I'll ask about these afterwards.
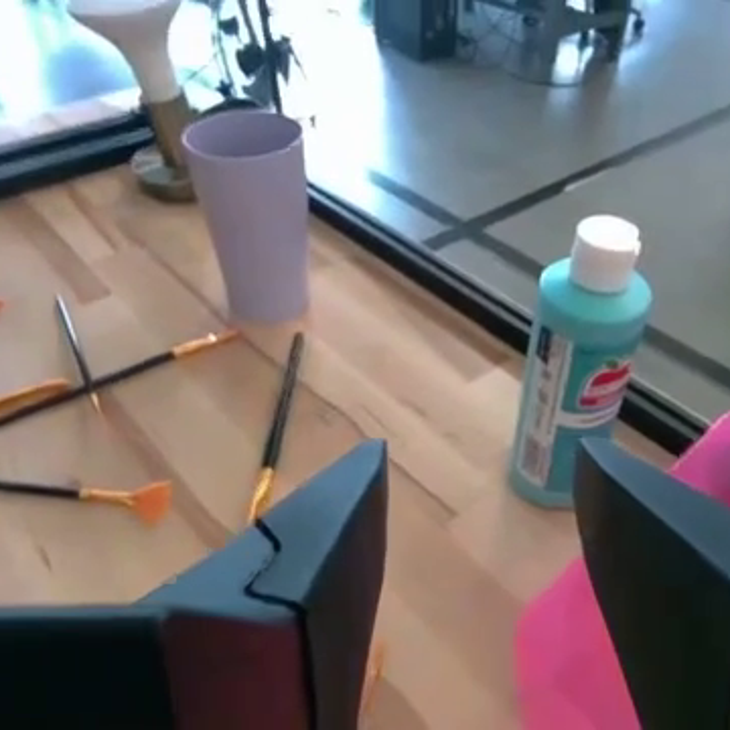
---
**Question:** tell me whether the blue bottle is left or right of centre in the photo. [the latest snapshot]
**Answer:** right

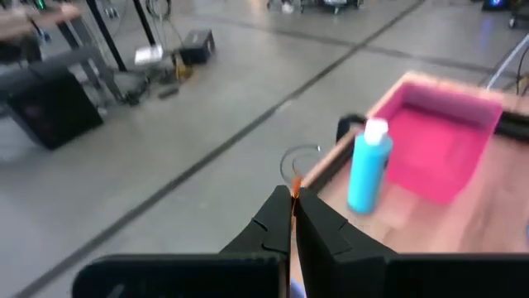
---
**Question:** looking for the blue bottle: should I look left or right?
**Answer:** right

